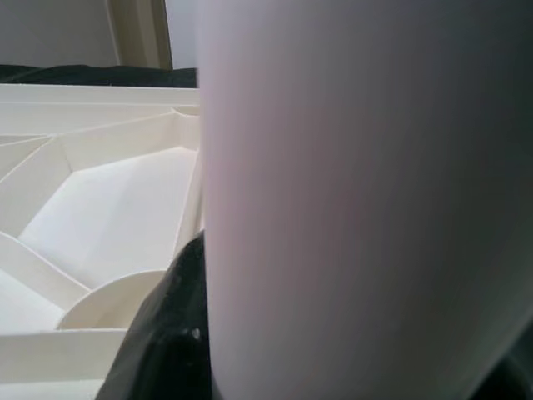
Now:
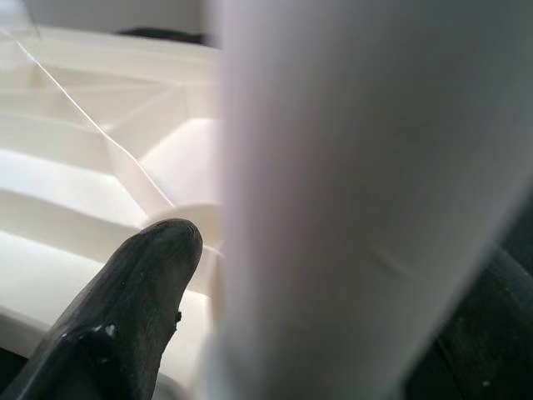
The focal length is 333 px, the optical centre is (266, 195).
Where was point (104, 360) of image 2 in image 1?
on the gripper
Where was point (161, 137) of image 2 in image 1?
[48, 199]
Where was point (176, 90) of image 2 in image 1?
[49, 143]
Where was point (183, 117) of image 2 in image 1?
[66, 171]
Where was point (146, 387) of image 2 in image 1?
on the gripper
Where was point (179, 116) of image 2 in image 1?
[61, 170]
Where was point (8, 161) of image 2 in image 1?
out of view
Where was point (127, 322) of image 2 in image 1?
on the gripper
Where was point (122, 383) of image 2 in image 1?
on the gripper
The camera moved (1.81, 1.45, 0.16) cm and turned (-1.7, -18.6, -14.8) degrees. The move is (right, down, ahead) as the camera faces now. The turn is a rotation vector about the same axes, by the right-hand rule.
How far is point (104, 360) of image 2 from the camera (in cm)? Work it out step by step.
Same point in image 1: it moves with the camera, so can't triangulate
Depth ≈ 5.7 cm
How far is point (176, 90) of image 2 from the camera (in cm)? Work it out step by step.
Same point in image 1: (49, 143)
Lens distortion: small
Without the rotation = (49, 143) rotated by (1.7, 18.6, 14.8) degrees = (196, 106)
Parallax in x = 196 − 176 = 20 px
Pixels from centre = 196 − 266 = -70 px
Depth = (focal length × move right − pixels from centre × move ahead) ÷ parallax = (333 × 1.81 − (-70) × 0.16) ÷ 20 = (602.73 − (-11.2)) ÷ 20 = 613.93 ÷ 20 = 30.7 cm
